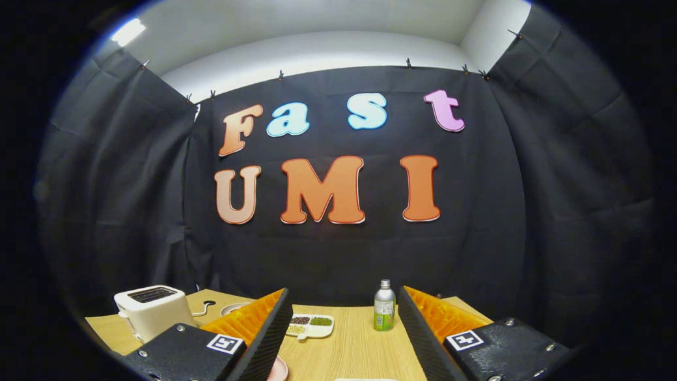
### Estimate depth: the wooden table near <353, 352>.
about 15.0 in

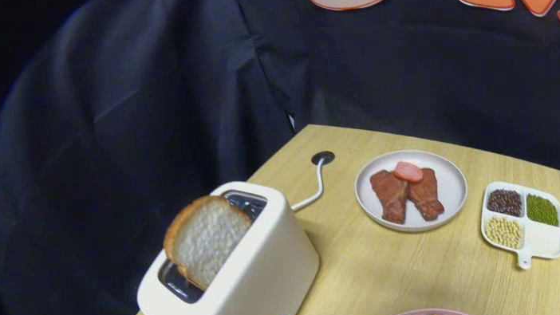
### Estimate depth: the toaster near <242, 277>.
about 8.5 in

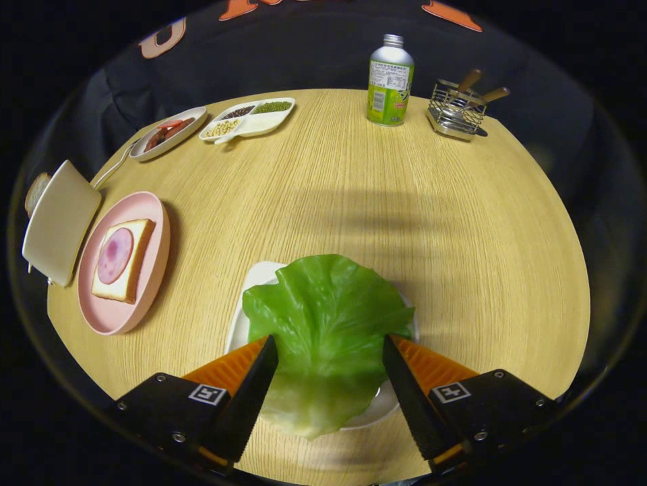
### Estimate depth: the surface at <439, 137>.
about 10.7 in

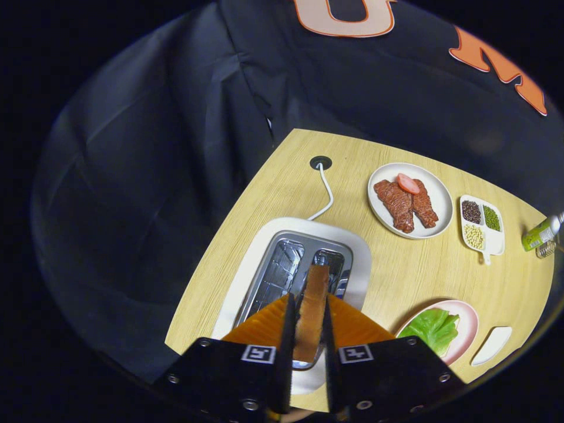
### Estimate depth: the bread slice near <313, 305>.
about 4.6 in

